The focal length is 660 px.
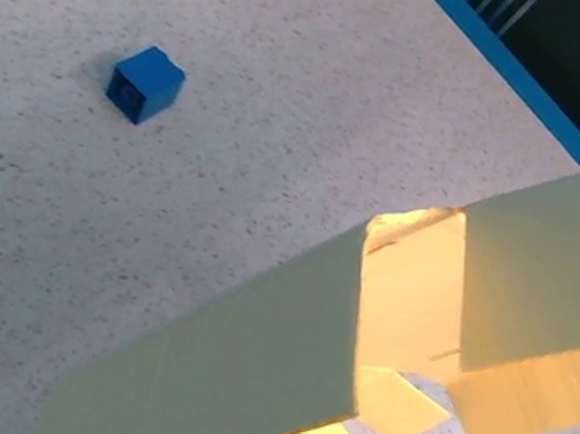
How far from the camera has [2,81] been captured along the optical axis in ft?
1.456

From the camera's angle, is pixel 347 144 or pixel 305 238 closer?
pixel 305 238

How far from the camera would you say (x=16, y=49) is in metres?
0.460

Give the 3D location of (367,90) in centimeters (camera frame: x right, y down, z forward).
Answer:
(7.1, -11.4, 60.4)

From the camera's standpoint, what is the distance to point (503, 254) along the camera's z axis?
134 millimetres

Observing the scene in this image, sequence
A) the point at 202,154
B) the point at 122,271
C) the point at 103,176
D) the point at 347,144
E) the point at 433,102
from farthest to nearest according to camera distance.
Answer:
the point at 433,102, the point at 347,144, the point at 202,154, the point at 103,176, the point at 122,271

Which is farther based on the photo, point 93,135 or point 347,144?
point 347,144

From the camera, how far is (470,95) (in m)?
0.674

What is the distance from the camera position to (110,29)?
50.6cm

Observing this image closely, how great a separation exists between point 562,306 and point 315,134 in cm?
44.0

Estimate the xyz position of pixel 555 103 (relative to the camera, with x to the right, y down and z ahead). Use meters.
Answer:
(0.306, -0.130, 0.751)

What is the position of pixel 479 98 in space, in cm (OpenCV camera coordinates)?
(19.5, -12.1, 67.7)

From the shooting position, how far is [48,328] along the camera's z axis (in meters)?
0.377

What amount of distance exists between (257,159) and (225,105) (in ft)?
0.167

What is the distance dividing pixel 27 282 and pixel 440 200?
1.133 feet

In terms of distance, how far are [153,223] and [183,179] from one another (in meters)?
0.044

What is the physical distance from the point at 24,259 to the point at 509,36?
59.8 cm

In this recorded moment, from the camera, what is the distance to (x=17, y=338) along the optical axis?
0.367m

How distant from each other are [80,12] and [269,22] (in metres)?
0.162

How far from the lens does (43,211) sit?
1.347 feet

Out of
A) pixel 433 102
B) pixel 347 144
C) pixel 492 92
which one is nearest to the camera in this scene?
pixel 347 144

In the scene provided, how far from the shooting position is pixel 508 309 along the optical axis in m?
0.124

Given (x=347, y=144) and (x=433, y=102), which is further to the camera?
(x=433, y=102)
